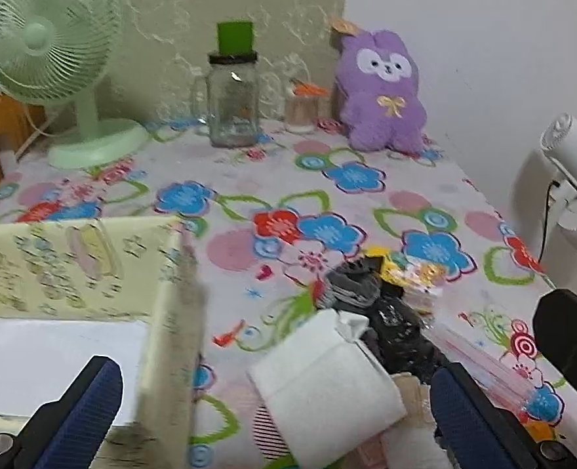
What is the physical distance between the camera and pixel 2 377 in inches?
9.10

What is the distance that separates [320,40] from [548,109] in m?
0.526

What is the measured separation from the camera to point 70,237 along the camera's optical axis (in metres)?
0.244

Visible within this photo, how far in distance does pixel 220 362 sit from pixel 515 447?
233 millimetres

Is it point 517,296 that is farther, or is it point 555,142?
point 555,142

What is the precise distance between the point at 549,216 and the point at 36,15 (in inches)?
36.22

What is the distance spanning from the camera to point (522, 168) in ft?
2.636

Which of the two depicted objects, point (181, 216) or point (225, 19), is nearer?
point (181, 216)

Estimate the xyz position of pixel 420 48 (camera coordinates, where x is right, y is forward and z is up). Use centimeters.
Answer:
(24.3, 65.5, 34.1)

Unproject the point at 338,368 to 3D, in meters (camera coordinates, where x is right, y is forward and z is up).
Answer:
(0.030, 0.228, -0.079)

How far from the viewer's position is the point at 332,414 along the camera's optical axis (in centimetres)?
21.3

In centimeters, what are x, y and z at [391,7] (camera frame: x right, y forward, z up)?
(18.2, 61.2, 39.8)

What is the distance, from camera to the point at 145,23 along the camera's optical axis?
0.595 meters

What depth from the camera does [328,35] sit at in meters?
0.637

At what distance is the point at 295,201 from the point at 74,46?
0.339 m

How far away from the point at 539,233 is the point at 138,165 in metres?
0.790

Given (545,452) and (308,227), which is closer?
(545,452)

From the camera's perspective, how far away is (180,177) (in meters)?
0.508

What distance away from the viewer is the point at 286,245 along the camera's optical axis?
39.1cm

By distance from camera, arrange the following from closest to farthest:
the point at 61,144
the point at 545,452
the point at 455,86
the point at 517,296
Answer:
the point at 545,452, the point at 517,296, the point at 61,144, the point at 455,86

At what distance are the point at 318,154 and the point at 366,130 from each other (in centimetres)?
8.3

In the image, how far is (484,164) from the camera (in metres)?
0.796

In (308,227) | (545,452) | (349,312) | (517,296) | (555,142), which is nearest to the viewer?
(545,452)
